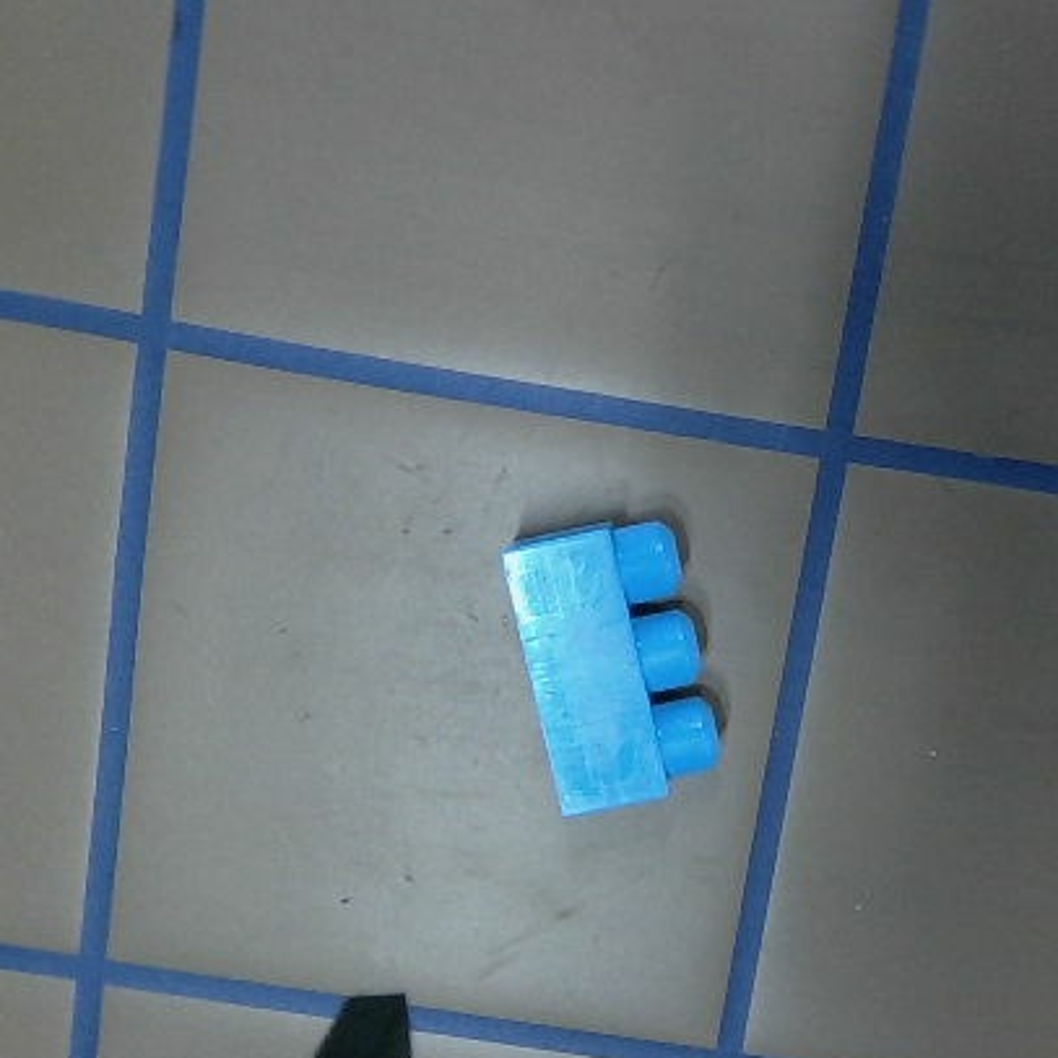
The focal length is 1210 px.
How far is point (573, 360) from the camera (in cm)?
42.3
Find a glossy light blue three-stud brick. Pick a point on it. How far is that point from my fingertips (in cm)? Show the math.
Where the fingertips would meet: pixel (786, 1014), depth ≈ 16.0 cm
Glossy light blue three-stud brick: pixel (596, 656), depth ≈ 40.8 cm
Forward = object depth - fingertip depth = 40.8 - 16.0 = 24.8 cm
Right of the fingertips ≈ -4.5 cm
Down from the fingertips ≈ -3.2 cm
Distance = √(forward² + right² + down²) = √(24.8² + (-4.5)² + (-3.2)²) = 25.4 cm
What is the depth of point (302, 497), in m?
0.427
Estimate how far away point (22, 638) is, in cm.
43.2
